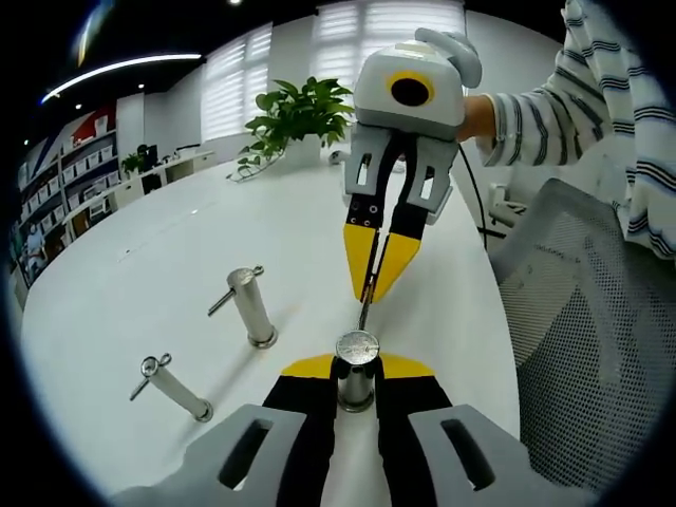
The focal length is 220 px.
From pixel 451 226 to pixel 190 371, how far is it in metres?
0.420

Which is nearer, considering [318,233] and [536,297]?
[536,297]

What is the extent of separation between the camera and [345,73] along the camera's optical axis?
6.098 ft

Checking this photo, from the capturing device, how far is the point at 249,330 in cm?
15.0

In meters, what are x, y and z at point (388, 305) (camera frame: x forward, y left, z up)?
(0.208, -0.033, -0.045)

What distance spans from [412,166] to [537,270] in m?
0.201

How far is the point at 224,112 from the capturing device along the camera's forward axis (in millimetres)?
2582

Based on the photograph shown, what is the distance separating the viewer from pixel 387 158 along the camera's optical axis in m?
0.151

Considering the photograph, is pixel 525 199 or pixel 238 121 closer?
pixel 525 199

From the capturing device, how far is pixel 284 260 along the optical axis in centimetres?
26.3

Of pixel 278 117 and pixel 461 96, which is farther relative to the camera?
pixel 278 117

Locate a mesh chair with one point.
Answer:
(576, 350)

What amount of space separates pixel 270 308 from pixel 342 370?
12.3 centimetres

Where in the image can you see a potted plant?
[301,111]

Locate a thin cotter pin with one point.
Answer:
[364, 308]

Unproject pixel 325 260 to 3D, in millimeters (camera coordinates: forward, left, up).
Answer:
(267, 33, -2)

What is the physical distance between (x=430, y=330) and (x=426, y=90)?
18.3 centimetres

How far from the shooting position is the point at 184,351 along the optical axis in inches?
5.53

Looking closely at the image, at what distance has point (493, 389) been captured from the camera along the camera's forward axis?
127 mm

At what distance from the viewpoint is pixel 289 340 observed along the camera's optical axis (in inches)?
6.62

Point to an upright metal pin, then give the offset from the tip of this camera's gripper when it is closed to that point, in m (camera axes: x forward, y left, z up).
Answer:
[356,370], offset (-0.021, 0.002, 0.007)
